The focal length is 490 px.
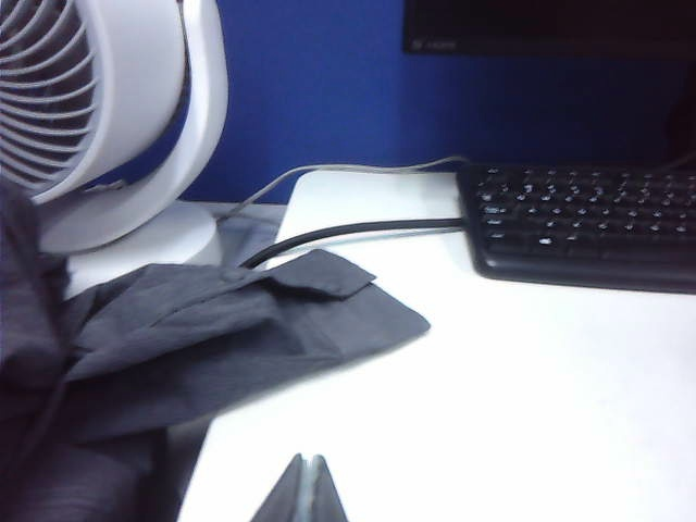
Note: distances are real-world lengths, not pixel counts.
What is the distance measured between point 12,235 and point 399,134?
0.39m

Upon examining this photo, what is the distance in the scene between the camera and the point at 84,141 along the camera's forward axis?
28.2 centimetres

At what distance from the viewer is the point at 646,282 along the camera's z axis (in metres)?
0.32

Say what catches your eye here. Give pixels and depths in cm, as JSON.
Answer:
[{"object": "grey cloth", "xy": [219, 327], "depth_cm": 22.0}]

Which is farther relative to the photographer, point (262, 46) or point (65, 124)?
point (262, 46)

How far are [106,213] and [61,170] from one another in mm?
50

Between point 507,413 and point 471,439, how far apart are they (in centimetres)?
2.6

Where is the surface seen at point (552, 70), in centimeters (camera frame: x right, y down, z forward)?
(18.7, -18.4, 47.5)

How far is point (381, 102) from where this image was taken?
49.9 cm

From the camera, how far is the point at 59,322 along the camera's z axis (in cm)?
21.9

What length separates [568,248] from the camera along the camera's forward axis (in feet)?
1.11

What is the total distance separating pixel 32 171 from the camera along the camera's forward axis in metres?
0.30

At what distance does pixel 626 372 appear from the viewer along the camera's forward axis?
0.26 m

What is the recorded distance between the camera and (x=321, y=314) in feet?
0.93

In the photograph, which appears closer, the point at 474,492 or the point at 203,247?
the point at 474,492

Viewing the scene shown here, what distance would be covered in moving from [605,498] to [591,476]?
1.0 cm

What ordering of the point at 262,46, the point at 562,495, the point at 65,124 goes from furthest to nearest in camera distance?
1. the point at 262,46
2. the point at 65,124
3. the point at 562,495

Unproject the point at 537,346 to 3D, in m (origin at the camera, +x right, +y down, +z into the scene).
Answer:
(0.101, 0.047, 0.277)
